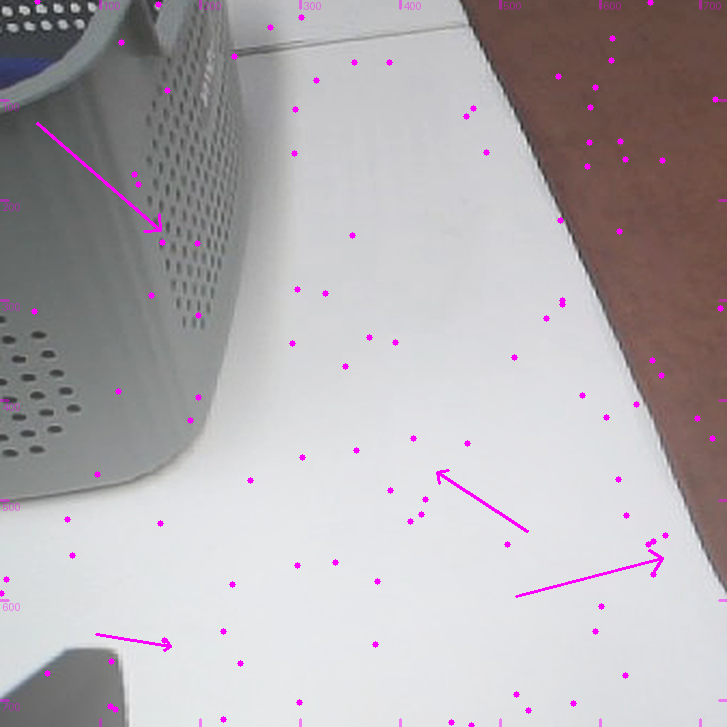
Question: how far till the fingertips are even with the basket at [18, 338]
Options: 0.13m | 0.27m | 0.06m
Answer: 0.27m

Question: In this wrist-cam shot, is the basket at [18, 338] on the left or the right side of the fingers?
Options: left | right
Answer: left

